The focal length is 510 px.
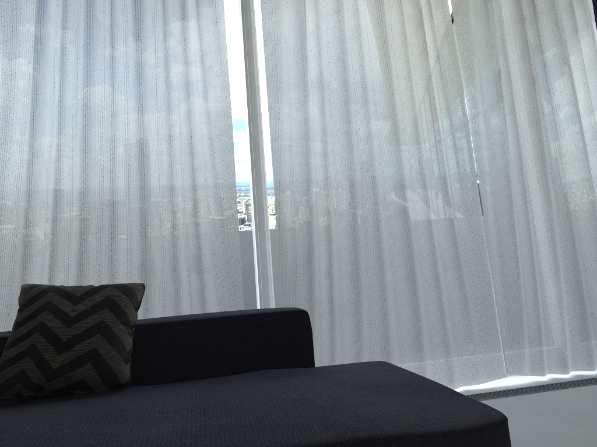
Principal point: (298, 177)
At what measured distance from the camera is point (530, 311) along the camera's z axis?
8.88 ft

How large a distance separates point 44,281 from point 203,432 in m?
1.60

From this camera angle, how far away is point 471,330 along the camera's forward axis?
102 inches

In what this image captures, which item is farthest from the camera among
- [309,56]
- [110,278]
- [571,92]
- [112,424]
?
[571,92]

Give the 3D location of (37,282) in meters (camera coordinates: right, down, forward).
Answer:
(-1.18, 0.48, 2.33)

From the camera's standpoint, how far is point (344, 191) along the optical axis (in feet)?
8.61

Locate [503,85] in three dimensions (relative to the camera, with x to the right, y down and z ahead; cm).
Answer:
(118, -53, 296)

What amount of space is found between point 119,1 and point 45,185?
102 centimetres

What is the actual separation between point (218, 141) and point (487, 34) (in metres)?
1.65

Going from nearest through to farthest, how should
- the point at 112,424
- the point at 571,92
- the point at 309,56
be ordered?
the point at 112,424, the point at 309,56, the point at 571,92

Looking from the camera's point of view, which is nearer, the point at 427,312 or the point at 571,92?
the point at 427,312

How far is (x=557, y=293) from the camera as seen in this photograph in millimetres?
2719

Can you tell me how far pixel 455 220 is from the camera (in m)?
2.73

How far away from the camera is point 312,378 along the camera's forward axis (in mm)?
1534

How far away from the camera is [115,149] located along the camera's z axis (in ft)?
8.17

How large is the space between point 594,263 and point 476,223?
2.37ft

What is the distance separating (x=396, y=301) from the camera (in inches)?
102

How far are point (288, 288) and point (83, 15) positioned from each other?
171cm

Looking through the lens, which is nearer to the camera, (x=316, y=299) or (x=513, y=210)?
(x=316, y=299)

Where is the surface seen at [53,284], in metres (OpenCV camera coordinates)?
(-1.10, 0.48, 2.32)

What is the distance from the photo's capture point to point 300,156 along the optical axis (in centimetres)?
260

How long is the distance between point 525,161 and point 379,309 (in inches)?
47.9

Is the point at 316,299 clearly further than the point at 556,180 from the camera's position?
No
